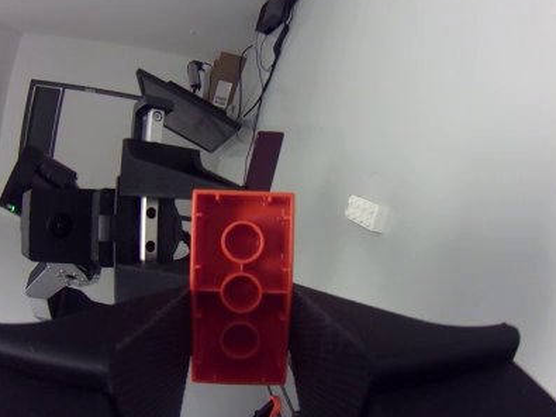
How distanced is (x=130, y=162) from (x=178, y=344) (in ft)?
0.341

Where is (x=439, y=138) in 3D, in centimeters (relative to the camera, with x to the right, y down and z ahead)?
(17.4, -7.3, 30.6)

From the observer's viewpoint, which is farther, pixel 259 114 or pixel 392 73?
pixel 259 114

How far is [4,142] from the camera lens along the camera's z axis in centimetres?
210.5

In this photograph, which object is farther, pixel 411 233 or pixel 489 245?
pixel 411 233

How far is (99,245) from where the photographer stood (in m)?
0.164

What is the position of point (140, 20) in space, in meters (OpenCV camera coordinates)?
(-0.812, -1.153, 1.578)

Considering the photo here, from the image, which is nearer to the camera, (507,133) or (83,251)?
(83,251)

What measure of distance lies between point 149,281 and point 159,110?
0.337 ft

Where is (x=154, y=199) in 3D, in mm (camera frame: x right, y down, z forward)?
(-71, -5, 175)

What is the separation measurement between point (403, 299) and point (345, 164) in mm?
237

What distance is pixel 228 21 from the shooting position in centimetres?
147.9

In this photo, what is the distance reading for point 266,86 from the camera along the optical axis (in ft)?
3.272

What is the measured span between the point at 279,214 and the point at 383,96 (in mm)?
374

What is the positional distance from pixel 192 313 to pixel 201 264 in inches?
0.67

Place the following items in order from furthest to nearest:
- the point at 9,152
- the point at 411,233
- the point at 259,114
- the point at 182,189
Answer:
the point at 9,152 > the point at 259,114 > the point at 411,233 > the point at 182,189

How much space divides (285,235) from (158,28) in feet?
7.037

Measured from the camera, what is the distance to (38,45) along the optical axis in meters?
1.978

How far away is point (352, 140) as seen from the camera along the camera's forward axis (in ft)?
1.557

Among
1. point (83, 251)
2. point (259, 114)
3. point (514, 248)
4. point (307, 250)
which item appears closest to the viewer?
point (83, 251)

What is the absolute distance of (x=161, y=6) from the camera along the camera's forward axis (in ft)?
4.398

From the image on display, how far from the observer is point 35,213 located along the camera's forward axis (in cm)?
14.1

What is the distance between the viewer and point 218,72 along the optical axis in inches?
84.50
